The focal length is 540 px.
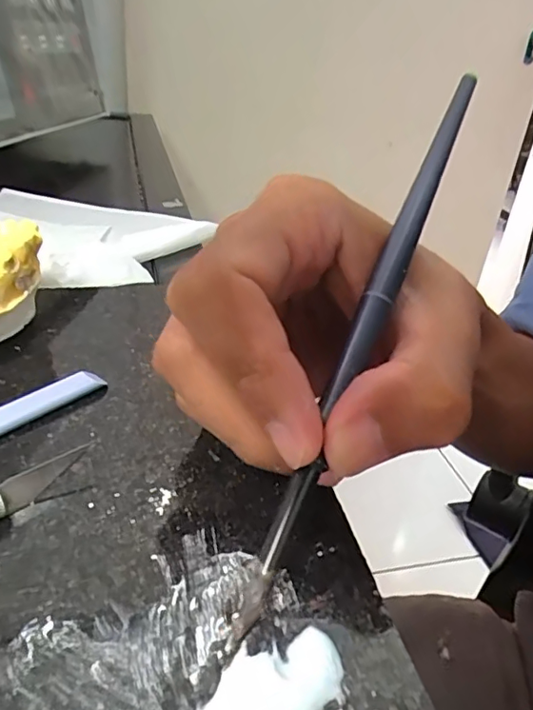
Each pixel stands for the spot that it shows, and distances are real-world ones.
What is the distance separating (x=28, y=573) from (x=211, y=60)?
2.836ft

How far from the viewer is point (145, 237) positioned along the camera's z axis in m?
0.325

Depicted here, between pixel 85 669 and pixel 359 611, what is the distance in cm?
5.7

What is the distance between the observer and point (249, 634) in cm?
11.3

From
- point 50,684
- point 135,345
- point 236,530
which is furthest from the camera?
point 135,345

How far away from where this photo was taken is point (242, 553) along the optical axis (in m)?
0.130

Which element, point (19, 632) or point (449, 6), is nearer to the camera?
point (19, 632)

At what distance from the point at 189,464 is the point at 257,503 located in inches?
0.92

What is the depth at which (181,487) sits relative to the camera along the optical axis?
0.146m

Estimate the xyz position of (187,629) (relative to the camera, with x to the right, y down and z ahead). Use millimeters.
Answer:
(-16, 57, 113)

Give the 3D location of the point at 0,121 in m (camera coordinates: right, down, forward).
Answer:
(-0.206, -0.181, 0.423)

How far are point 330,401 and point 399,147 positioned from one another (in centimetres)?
101.2

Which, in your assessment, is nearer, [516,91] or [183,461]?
[183,461]

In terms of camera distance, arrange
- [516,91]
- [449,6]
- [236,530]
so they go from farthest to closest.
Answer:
[516,91], [449,6], [236,530]

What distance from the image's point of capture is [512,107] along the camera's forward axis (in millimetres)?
1002

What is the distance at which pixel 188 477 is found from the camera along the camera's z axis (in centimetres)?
15.0

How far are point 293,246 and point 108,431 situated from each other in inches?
3.11

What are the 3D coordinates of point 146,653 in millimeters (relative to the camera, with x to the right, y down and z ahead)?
(-24, 59, 108)

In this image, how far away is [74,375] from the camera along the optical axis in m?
0.177

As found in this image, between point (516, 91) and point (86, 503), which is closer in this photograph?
point (86, 503)

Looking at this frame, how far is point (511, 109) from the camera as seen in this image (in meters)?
1.003

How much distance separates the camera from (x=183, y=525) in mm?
136

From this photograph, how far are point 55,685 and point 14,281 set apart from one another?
13.1 cm
